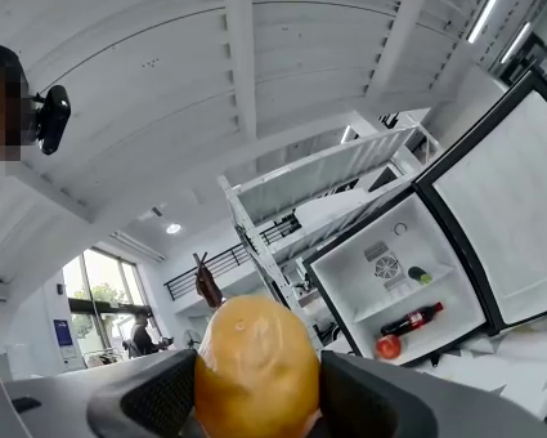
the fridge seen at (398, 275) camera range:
65 centimeters
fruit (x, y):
(256, 370)
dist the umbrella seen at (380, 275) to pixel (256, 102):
not in the image
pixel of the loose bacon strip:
not in frame
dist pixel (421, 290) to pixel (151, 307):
648 centimeters
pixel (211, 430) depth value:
6 centimeters
